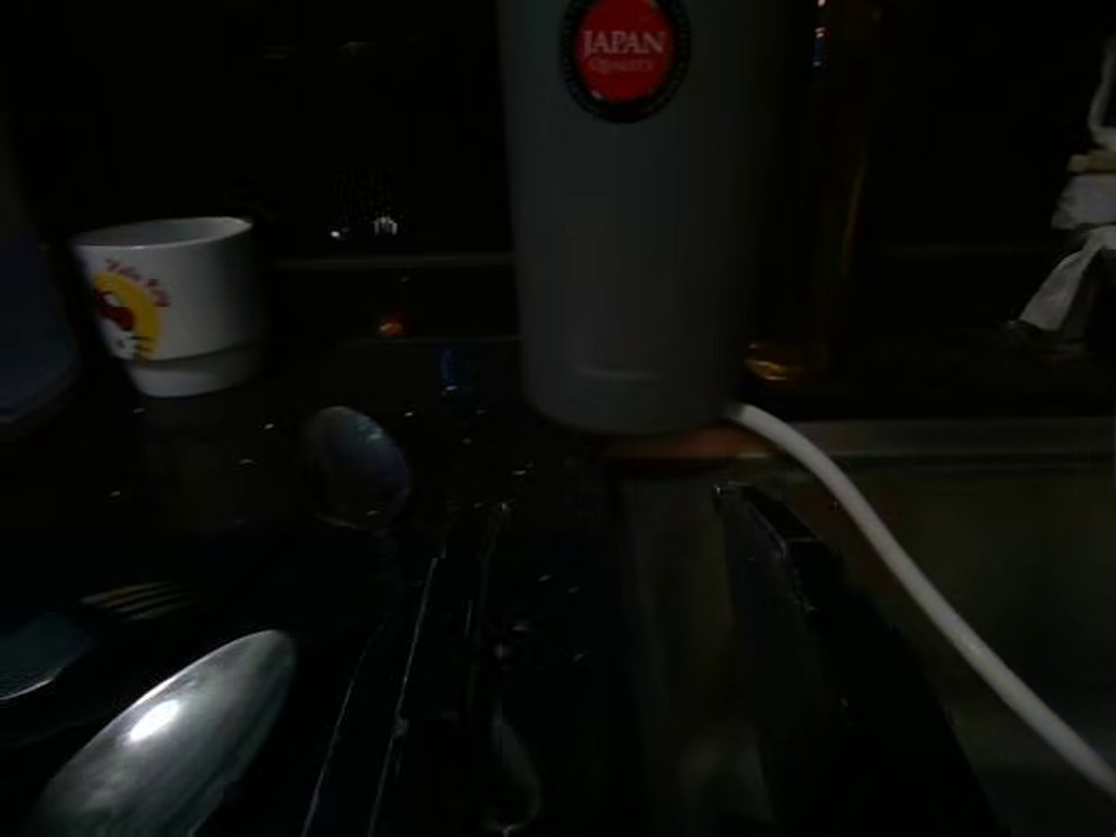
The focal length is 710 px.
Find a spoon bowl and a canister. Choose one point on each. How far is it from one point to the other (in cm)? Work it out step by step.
Spoon bowl: at (166, 743), depth: about 15.1 cm
Canister: at (637, 211), depth: about 27.5 cm
Gap across the image: about 18.8 cm
Depth gap = 27.5 - 15.1 = 12.4 cm
Total distance = sqrt(gap across the image^2 + depth gap^2) = sqrt(18.8^2 + 12.4^2) = 22.5 cm
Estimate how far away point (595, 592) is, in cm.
22.3
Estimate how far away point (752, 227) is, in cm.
29.3
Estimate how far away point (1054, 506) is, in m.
0.343
